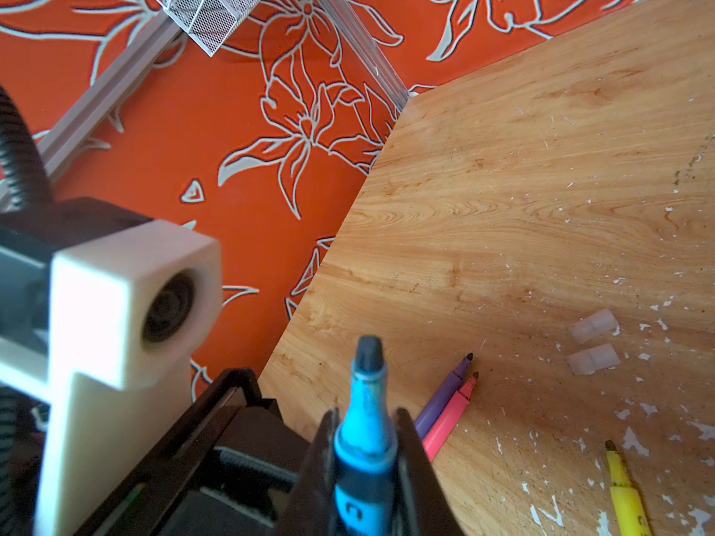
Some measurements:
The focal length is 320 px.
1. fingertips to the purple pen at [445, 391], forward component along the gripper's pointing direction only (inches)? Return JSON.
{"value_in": 6}
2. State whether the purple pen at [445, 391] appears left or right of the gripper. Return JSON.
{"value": "right"}
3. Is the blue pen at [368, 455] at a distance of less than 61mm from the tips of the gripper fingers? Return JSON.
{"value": true}
